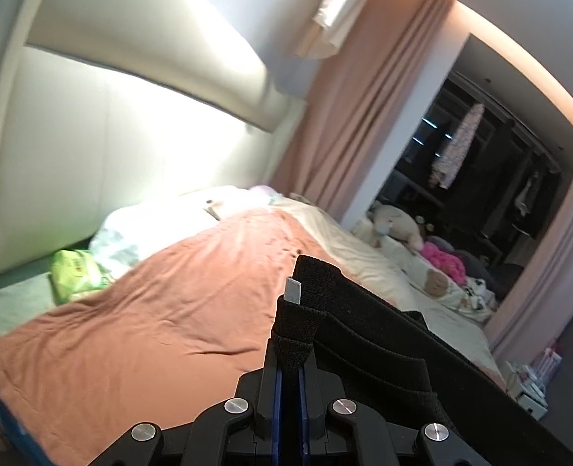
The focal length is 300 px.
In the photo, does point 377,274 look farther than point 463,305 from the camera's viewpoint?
No

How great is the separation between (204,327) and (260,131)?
1022 mm

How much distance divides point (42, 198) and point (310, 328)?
483 millimetres

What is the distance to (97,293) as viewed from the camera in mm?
418

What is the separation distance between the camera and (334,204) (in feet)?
5.622

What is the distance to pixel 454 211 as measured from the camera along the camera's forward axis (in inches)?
75.20

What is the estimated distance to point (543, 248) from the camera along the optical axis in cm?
142.7

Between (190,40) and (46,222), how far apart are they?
0.483 m

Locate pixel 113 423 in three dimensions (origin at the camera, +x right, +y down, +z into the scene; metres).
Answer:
(-0.223, 0.234, 0.273)

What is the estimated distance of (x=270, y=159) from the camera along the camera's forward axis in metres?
1.629

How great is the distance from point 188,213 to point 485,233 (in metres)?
2.027

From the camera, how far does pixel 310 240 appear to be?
111.9cm

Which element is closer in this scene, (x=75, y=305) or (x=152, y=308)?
(x=75, y=305)

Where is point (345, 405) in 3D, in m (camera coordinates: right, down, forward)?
(0.017, 0.048, 0.073)

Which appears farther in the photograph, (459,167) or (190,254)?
(459,167)

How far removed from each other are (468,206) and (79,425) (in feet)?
7.483

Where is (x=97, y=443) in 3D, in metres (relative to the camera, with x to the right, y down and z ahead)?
(-0.229, 0.241, 0.233)

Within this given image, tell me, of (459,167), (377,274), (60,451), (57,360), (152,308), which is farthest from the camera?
(459,167)

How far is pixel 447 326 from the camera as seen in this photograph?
1343 millimetres

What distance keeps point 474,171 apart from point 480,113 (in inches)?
17.79

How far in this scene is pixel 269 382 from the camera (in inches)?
3.31

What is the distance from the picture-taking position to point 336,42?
1.218 metres

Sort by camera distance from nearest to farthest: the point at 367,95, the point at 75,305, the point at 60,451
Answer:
the point at 60,451, the point at 75,305, the point at 367,95
